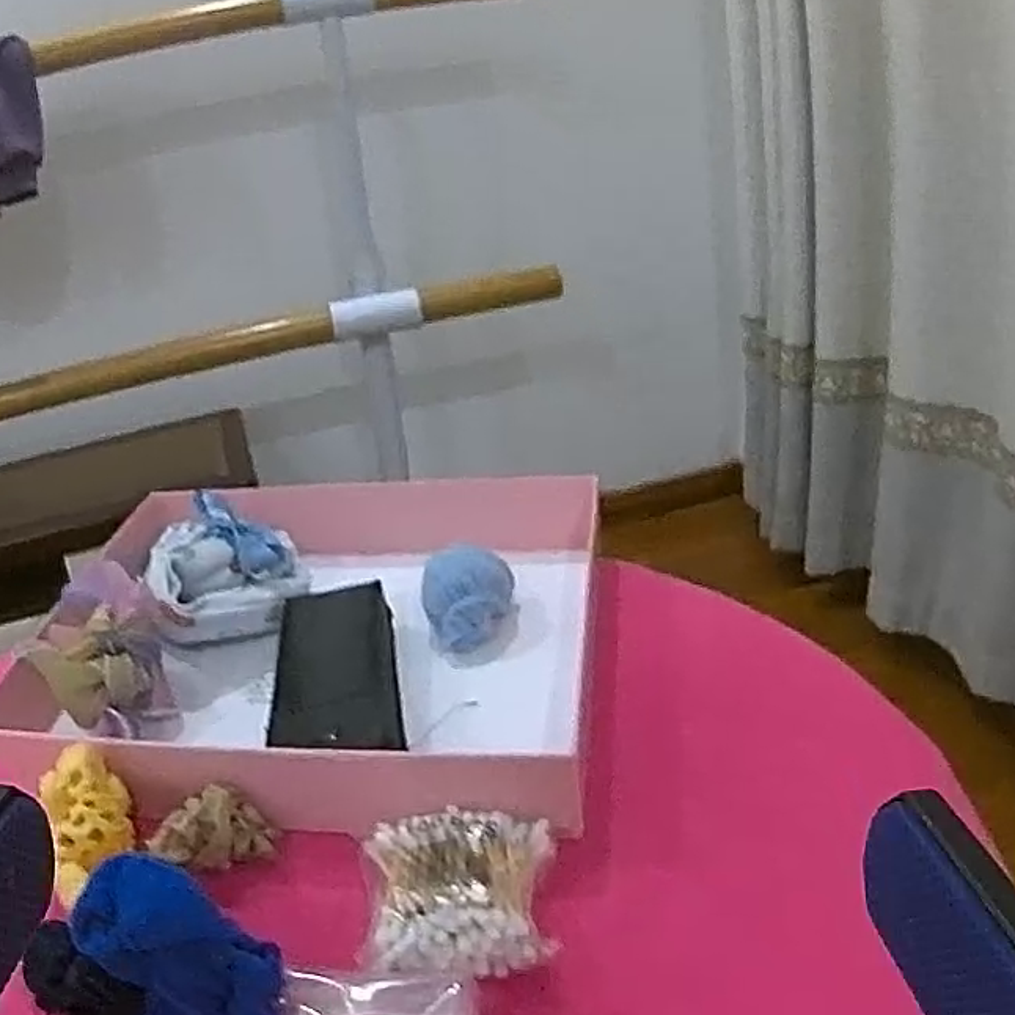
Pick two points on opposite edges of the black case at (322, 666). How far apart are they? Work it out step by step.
Physical size: about 5.6 cm
Edges: (277, 666), (395, 666)
Size in pixels = 395 - 277 = 118 px
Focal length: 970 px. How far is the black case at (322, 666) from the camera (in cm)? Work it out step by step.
Depth = focal length * physical size / size in pixels = 970 * 5.6 / 118 = 46.0 cm
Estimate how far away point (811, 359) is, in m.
1.54
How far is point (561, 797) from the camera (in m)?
0.36
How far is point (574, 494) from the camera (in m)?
0.56
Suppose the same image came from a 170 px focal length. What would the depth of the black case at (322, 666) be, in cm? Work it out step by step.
Depth = focal length * physical size / size in pixels = 170 * 5.6 / 118 = 8.1 cm
